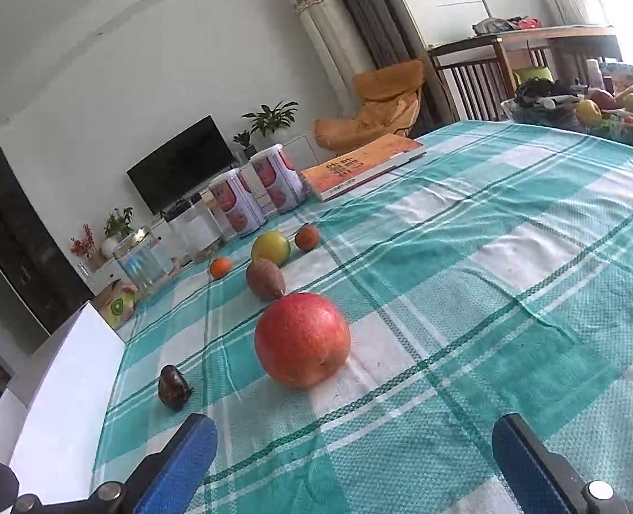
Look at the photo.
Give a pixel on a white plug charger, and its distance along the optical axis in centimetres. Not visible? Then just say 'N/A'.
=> N/A
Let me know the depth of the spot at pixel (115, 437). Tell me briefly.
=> Roughly 31 cm from the viewpoint.
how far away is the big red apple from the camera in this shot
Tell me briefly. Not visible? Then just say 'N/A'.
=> Maybe 22 cm.
